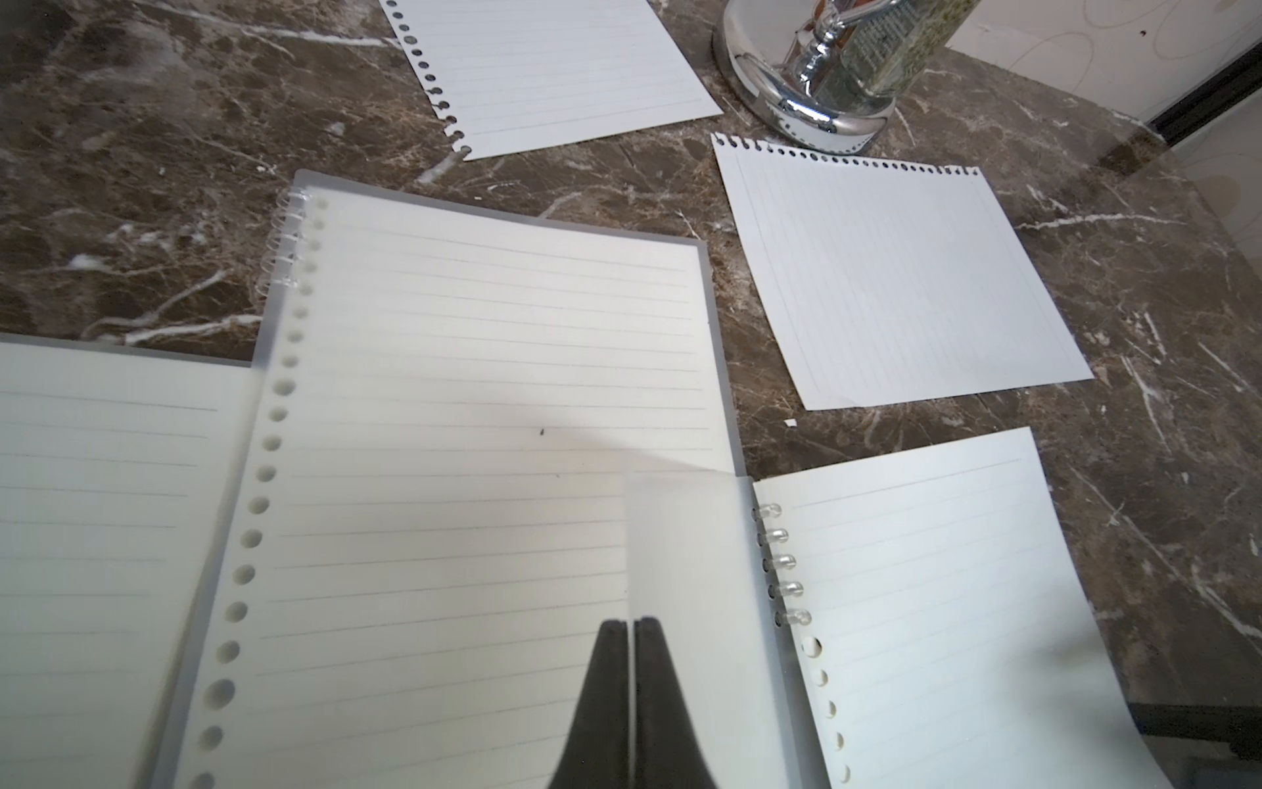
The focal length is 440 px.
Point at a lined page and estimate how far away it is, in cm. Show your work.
Pixel: (536, 72)
Edges: (419, 79), (698, 79)
Span in pixels = 698 - 419 = 279 px
Real span ≈ 17.6 cm
Depth = focal length × real span / span in pixels = 440 × 17.6 / 279 = 27.8 cm
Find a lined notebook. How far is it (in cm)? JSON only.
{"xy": [493, 365], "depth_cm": 18.1}
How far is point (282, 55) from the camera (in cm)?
21.5
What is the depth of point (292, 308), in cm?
16.2
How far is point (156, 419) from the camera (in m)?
0.142
